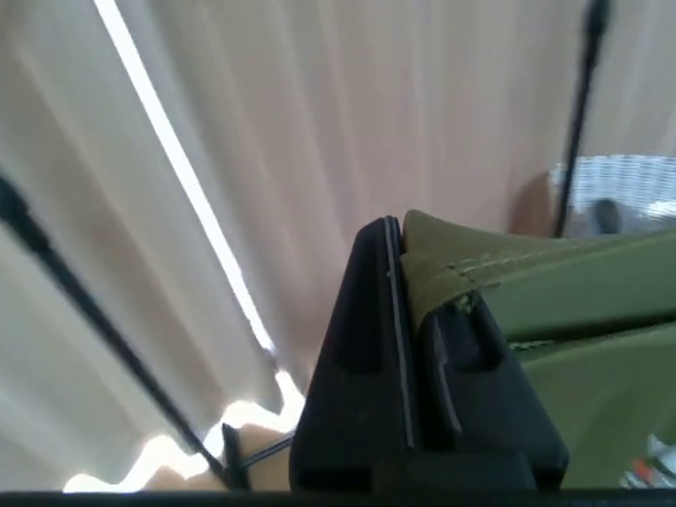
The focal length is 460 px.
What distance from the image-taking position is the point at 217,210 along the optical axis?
2.673 feet

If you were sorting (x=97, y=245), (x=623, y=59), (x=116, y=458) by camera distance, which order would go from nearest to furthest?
1. (x=97, y=245)
2. (x=623, y=59)
3. (x=116, y=458)

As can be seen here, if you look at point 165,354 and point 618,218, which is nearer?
point 618,218

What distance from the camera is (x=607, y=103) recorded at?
0.999 m

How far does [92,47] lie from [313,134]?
0.330 m

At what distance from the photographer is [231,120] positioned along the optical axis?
738mm

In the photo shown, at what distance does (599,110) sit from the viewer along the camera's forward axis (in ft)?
3.276

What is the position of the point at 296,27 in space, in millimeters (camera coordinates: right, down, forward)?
(-59, -325, 671)

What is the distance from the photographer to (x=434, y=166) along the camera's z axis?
920 mm

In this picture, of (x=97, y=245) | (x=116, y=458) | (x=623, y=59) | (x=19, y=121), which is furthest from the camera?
(x=116, y=458)

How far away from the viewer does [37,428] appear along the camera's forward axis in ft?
3.240

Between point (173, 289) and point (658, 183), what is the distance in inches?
39.83

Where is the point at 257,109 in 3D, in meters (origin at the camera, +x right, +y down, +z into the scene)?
(-0.127, -0.228, 0.741)

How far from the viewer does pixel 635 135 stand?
110.8 centimetres

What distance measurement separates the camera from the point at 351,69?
75.4 cm

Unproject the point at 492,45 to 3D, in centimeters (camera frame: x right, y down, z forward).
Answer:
(27.8, -37.4, 81.8)

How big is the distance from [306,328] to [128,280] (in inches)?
15.95

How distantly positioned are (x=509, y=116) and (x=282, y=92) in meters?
0.477

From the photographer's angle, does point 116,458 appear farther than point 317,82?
Yes

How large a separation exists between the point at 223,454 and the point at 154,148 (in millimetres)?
754

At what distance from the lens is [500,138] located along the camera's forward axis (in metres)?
0.955

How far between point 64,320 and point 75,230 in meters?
0.200

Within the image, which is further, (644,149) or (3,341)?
(644,149)
